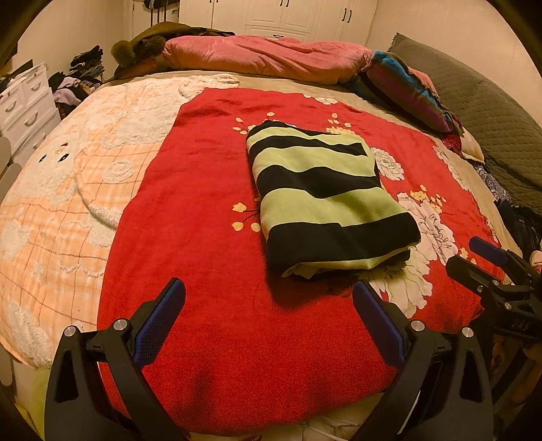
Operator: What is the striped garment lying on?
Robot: It is lying on a red blanket with a flower pattern.
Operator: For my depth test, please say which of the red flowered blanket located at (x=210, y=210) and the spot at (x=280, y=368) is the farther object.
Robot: The red flowered blanket located at (x=210, y=210).
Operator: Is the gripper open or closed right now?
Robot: It looks open.
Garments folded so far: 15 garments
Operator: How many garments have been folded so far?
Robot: 15 garments
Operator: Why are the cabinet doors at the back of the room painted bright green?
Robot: They aren't green; they're white.
